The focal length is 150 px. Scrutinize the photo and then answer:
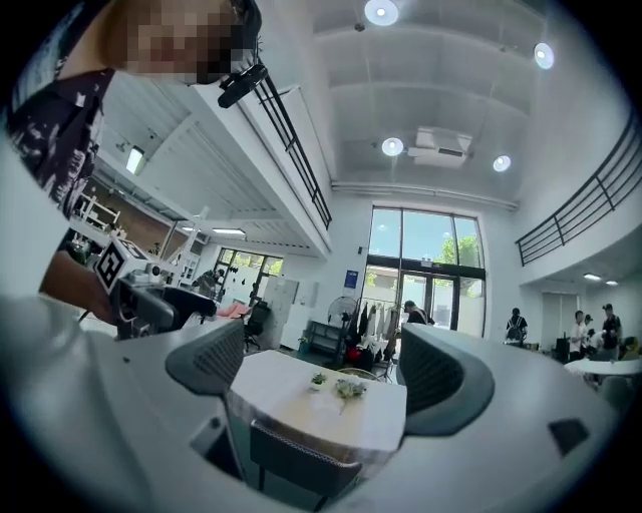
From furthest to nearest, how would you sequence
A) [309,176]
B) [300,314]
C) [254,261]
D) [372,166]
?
[254,261], [372,166], [300,314], [309,176]

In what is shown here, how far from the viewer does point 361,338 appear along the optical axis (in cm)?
314.8

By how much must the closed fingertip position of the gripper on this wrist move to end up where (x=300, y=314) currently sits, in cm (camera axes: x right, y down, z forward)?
(-45.6, 148.6, 352.1)

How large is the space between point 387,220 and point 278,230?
330.7 cm

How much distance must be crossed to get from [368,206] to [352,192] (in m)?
0.750

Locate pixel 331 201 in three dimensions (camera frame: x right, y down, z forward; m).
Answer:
(0.444, -1.791, 5.021)

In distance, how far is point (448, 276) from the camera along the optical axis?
335.1 cm

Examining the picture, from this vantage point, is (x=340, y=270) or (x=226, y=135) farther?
(x=340, y=270)

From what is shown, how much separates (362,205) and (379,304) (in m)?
3.030

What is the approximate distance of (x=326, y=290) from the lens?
3.999m

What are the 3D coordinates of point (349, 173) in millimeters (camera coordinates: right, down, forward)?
(1051, -2718, 4703)

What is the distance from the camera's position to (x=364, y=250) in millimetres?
4097

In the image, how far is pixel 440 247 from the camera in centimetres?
364.9

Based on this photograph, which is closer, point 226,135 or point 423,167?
point 226,135

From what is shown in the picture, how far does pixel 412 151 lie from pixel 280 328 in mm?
5908

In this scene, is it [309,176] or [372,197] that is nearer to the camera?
[309,176]

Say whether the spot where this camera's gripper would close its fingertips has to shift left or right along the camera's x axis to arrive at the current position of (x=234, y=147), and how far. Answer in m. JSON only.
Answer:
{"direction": "left", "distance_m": 0.862}

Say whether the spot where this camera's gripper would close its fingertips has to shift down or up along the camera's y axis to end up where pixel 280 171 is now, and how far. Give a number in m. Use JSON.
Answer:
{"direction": "up", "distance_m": 1.168}

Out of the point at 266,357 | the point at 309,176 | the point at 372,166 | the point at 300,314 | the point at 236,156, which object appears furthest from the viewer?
the point at 372,166

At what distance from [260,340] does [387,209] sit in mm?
5459

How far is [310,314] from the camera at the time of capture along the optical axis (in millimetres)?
3684

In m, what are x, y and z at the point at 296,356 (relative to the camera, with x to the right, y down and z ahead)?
(-0.491, 2.270, 2.915)

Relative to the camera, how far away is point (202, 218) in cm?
109.1

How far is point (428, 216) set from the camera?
4078mm

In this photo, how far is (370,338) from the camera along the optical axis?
3094mm

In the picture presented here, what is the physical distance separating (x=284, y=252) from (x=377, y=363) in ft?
13.338

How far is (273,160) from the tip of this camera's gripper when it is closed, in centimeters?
208.6
